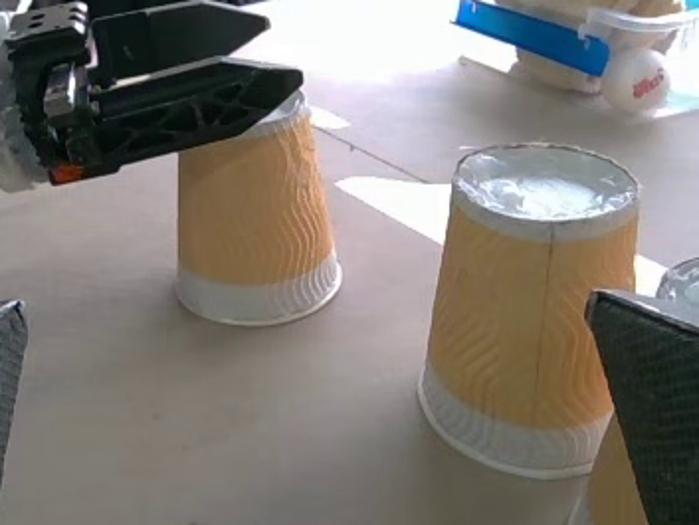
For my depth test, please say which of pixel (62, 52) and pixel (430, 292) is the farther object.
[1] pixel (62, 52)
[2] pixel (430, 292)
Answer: 2
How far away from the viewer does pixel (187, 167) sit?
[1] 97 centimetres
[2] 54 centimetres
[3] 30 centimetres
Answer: 3
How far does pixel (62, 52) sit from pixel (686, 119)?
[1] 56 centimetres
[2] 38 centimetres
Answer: 2
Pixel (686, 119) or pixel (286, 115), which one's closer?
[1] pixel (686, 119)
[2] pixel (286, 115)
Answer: 2
